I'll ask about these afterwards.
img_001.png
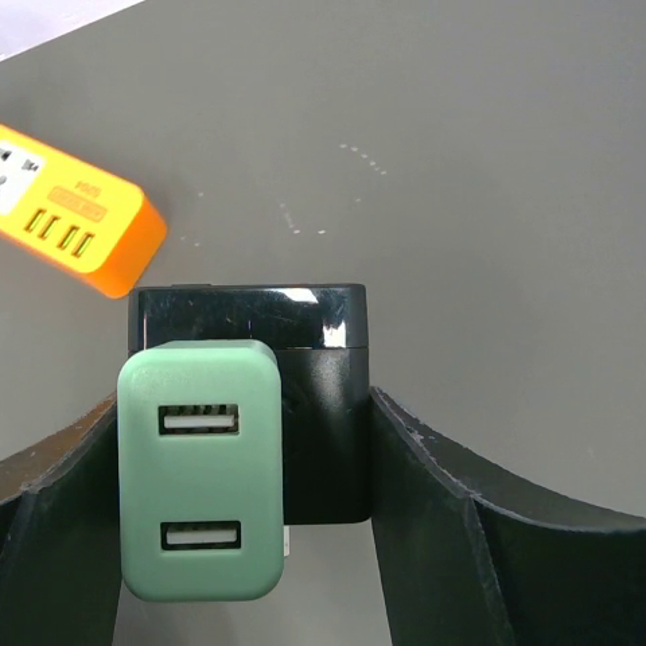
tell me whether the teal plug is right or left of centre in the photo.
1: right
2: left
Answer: 2
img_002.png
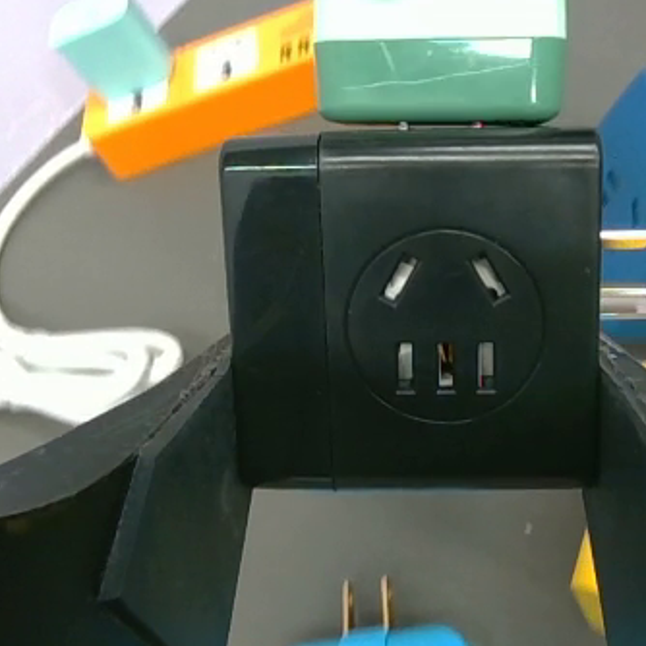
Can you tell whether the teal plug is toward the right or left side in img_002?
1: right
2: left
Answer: 1
